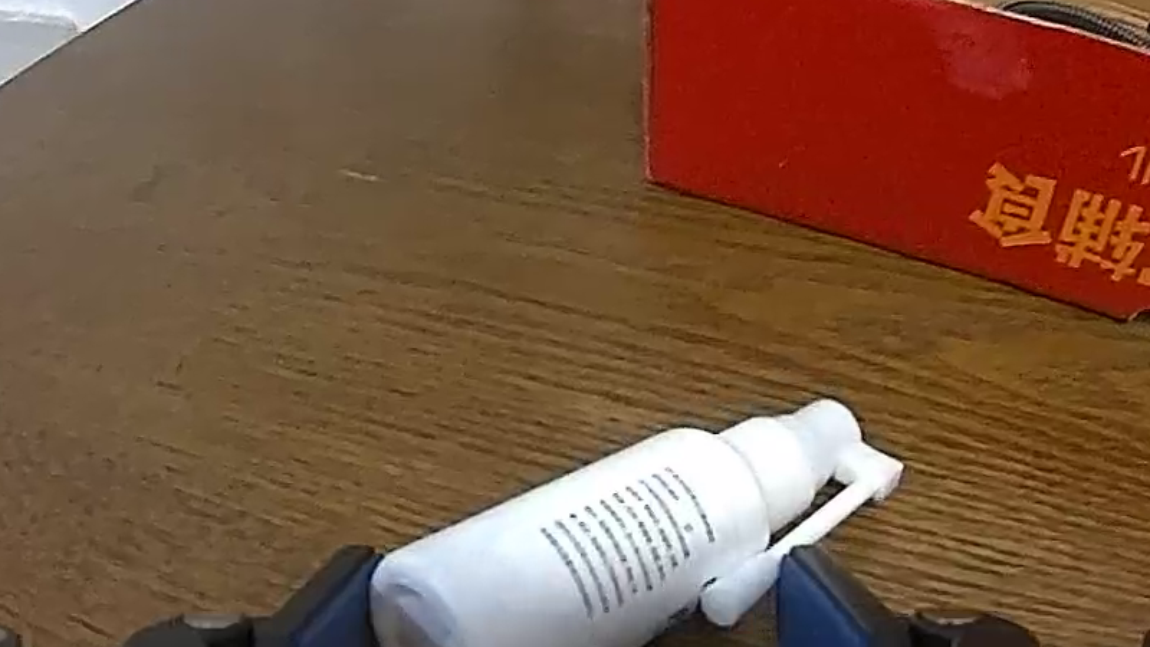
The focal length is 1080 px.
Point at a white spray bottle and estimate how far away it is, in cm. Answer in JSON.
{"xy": [604, 555], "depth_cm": 14.3}
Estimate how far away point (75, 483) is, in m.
0.20
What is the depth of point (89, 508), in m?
0.20
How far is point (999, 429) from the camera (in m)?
0.22
